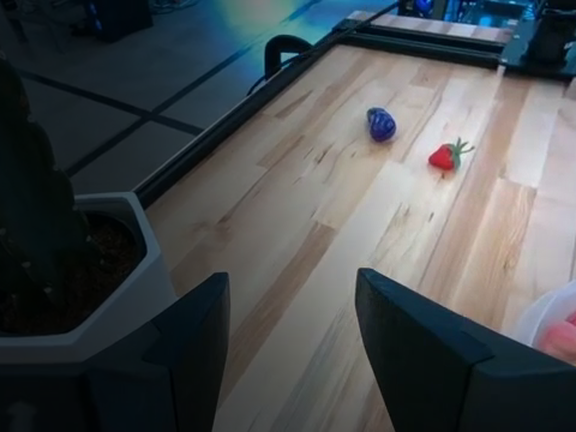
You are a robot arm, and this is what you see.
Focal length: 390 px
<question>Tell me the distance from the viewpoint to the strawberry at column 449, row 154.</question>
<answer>20.5in</answer>
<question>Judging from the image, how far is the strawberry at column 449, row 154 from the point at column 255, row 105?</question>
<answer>12.2in</answer>
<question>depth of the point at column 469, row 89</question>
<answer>26.8in</answer>
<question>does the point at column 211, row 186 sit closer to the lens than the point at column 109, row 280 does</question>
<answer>nope</answer>
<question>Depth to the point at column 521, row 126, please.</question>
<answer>23.6in</answer>
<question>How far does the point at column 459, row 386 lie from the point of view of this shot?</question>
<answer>2.5in</answer>
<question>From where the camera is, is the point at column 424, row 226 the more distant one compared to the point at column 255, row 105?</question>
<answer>nope</answer>
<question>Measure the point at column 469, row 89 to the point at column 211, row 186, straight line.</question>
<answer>18.6in</answer>
